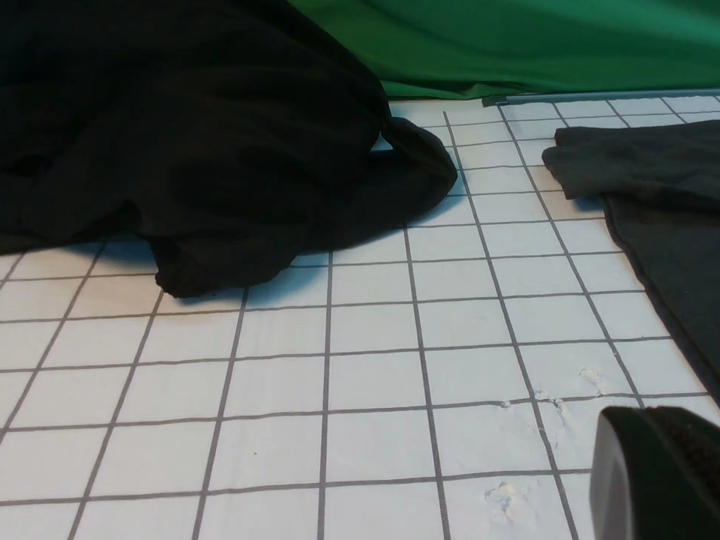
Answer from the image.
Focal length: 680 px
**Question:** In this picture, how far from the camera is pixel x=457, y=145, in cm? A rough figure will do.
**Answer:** 53 centimetres

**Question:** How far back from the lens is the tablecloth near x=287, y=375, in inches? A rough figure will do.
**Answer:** 13 inches

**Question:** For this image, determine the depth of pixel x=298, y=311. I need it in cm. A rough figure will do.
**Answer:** 37 centimetres

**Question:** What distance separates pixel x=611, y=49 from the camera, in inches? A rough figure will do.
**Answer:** 23 inches

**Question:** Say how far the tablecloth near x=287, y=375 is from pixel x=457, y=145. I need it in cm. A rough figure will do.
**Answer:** 27 centimetres

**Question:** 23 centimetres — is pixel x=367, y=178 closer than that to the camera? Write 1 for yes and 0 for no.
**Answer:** 0

